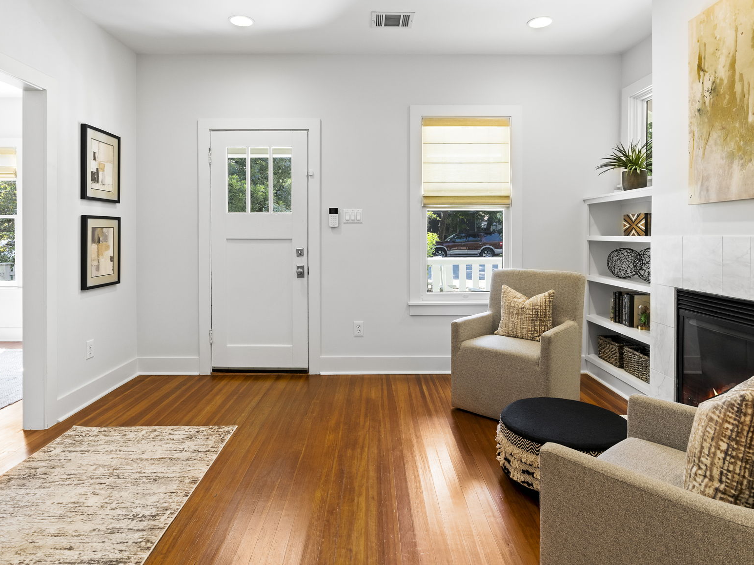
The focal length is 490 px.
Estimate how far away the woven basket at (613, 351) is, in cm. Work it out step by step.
Edge pixels: (616, 336), (616, 367)
True span ≈ 23.6 cm
Span in the image = 367 - 336 = 31 px
Distance from the camera = focal length × true span / span in the image = 490 × 23.6 / 31 = 373.0 cm
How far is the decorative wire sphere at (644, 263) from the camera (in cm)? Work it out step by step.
Edge pixels: (646, 248), (646, 282)
True span ≈ 24.4 cm
Span in the image = 282 - 248 = 34 px
Distance from the camera = focal length × true span / span in the image = 490 × 24.4 / 34 = 351.6 cm
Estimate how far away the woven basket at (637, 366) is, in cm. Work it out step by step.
Edge pixels: (643, 345), (643, 381)
True span ≈ 24.6 cm
Span in the image = 381 - 345 = 36 px
Distance from the camera = focal length × true span / span in the image = 490 × 24.6 / 36 = 334.8 cm
